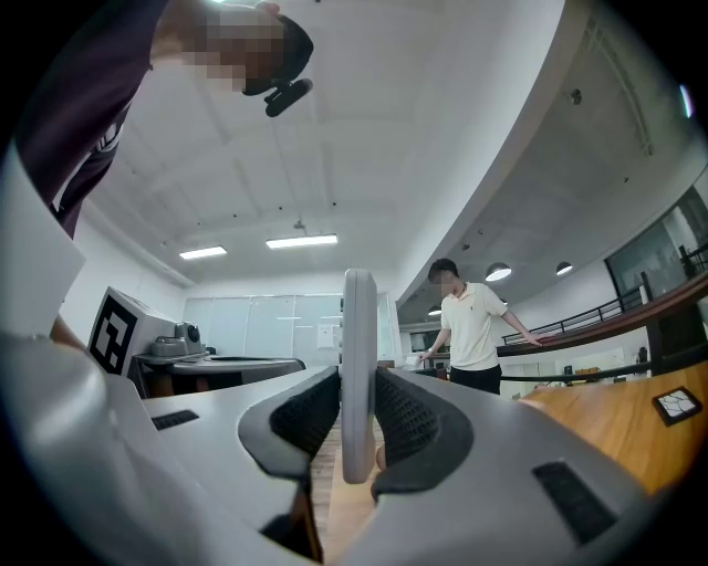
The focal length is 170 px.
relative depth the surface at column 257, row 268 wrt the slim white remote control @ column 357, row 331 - 3.76 m
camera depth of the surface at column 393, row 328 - 3.13 m
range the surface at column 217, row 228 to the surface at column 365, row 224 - 3.28 m
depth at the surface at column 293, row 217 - 2.98 m
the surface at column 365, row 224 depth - 3.20 m
